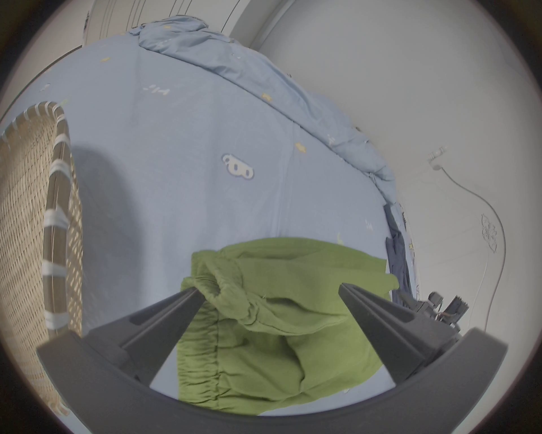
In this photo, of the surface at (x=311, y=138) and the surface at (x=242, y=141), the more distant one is the surface at (x=311, y=138).
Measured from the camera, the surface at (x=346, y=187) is 395 mm away.
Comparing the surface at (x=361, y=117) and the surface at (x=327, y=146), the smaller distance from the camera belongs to the surface at (x=327, y=146).
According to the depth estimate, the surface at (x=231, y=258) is 140 mm from the camera.
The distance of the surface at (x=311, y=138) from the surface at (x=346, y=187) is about 176 mm.
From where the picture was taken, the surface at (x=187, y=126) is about 179 mm away.
